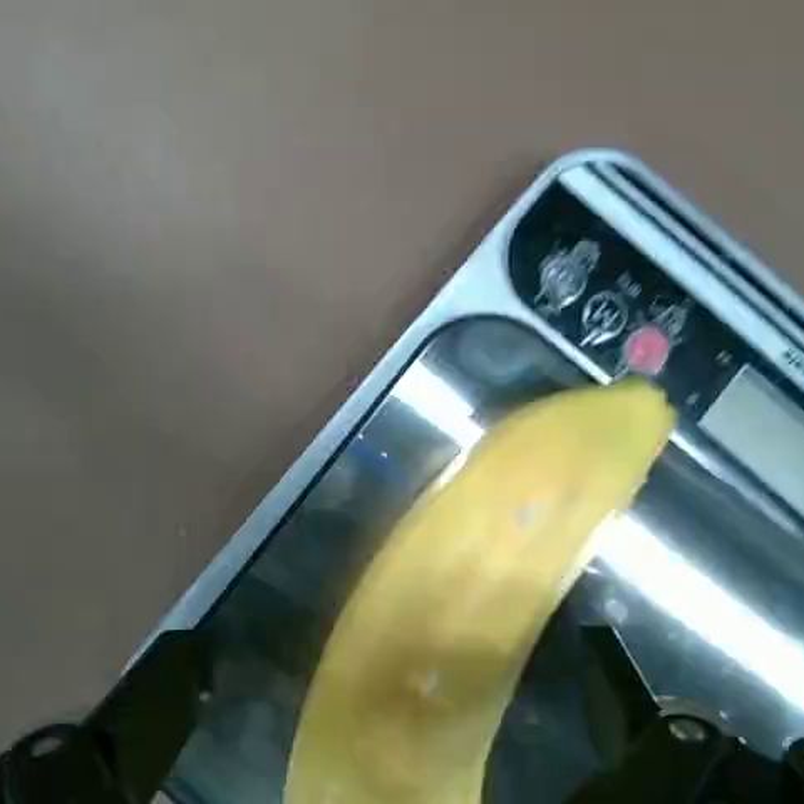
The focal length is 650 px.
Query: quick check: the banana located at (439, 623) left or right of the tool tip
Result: Right.
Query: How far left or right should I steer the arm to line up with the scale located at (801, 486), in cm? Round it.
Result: 11 centimetres to the right.
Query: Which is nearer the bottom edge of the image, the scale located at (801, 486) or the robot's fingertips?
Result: The robot's fingertips.
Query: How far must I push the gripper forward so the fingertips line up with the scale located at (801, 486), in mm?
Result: 25 millimetres.
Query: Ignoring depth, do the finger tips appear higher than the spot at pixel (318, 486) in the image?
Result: No.
